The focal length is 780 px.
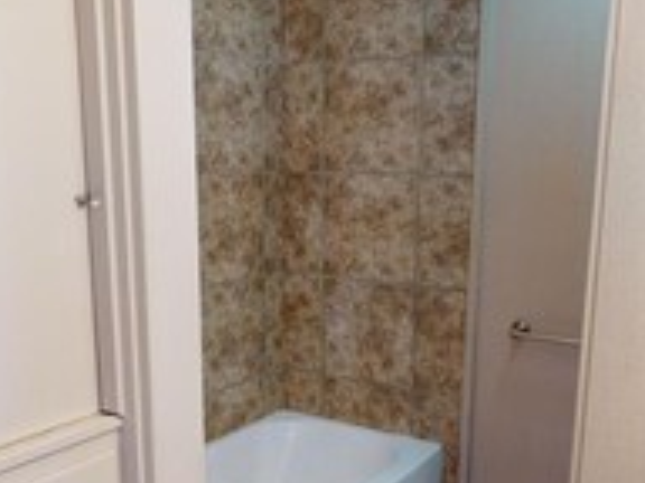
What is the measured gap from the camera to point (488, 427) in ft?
8.95

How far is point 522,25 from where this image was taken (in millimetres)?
2551

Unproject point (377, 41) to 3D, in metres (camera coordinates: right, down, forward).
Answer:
(0.19, -0.67, 2.79)

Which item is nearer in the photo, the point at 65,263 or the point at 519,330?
the point at 65,263

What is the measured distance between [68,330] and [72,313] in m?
0.03

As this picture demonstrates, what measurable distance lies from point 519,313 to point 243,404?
109cm

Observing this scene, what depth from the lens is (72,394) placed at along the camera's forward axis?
1276mm

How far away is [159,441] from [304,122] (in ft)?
5.97

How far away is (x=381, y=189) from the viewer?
283 cm

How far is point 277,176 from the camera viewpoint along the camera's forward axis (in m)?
3.01

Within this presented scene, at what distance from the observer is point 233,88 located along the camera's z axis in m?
2.78

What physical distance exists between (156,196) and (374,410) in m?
1.87

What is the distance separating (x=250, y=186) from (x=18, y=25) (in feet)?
5.68

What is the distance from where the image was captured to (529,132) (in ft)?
8.42

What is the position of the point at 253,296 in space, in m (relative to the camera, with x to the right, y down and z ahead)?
(-0.26, 0.23, 2.97)

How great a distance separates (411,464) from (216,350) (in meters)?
0.80

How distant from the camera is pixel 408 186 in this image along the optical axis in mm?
2781

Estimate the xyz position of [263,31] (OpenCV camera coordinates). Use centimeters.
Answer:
(-21, -73, 289)

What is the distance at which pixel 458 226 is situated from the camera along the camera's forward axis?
2.70m

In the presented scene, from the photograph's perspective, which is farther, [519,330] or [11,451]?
[519,330]
